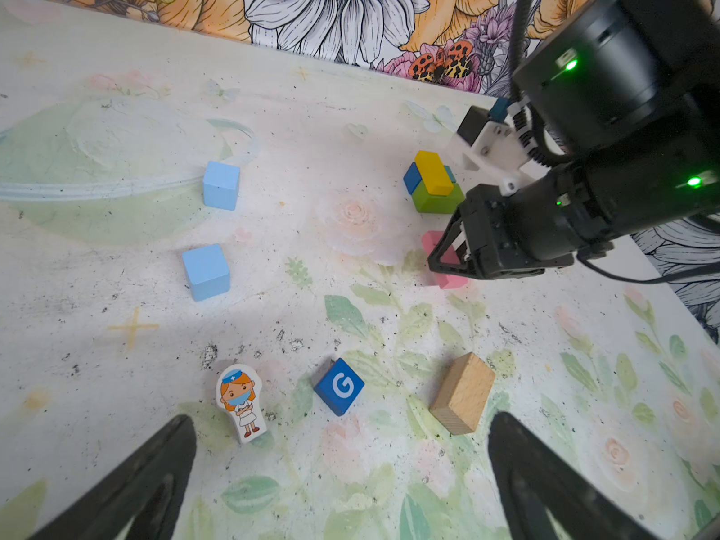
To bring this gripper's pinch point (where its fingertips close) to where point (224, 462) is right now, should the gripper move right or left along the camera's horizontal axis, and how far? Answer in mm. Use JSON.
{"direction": "left", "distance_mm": 88}

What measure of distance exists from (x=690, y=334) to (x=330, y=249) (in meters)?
0.581

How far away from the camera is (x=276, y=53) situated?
0.480m

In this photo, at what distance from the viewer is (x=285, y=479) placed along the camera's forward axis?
0.217 m

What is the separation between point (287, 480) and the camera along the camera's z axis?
21.7 centimetres

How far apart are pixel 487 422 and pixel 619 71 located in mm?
269

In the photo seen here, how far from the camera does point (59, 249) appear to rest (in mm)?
230

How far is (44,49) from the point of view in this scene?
0.318m

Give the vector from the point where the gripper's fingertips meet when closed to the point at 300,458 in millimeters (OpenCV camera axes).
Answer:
(-39, 82, 131)

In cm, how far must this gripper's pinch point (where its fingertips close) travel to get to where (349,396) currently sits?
15.8

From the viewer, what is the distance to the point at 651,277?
1.803 ft

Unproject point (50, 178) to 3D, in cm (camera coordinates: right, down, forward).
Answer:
(-27.6, -7.6, 25.3)

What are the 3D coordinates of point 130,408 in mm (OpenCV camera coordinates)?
(-157, 89, 202)

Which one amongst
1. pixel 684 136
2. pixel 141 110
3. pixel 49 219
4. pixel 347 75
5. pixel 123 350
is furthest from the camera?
pixel 347 75

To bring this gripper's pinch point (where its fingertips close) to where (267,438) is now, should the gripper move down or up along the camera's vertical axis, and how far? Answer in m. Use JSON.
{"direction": "down", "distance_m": 0.068}

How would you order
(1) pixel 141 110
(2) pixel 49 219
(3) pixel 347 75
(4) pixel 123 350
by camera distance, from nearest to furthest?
(4) pixel 123 350 → (2) pixel 49 219 → (1) pixel 141 110 → (3) pixel 347 75

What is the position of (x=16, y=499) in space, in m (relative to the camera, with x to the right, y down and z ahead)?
(-0.194, 0.121, 0.165)

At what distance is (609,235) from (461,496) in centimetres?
21.5

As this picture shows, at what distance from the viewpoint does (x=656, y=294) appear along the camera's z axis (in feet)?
1.727

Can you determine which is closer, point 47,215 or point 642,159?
point 642,159

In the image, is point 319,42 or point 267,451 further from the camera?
point 319,42

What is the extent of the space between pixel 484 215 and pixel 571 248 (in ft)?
0.201

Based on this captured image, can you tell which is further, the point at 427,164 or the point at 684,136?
the point at 427,164

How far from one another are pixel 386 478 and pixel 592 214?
0.229 m

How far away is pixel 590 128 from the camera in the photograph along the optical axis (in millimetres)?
167

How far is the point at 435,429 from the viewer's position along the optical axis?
0.276 metres

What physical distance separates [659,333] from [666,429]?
0.496 ft
